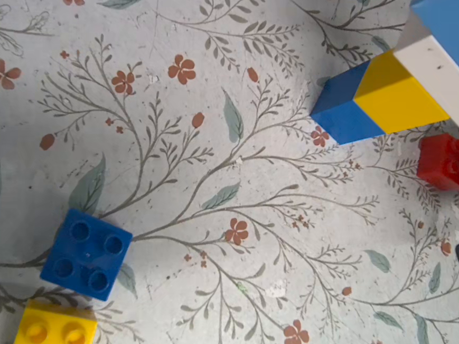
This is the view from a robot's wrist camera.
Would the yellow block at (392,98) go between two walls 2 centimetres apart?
no

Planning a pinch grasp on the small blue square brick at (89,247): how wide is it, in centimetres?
Best guess: 3.1 centimetres.

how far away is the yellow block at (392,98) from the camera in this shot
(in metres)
Roughly 0.190 metres.

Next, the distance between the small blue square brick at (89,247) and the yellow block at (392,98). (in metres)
approx 0.170 metres

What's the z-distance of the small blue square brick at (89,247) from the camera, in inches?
Depth: 6.4 inches.

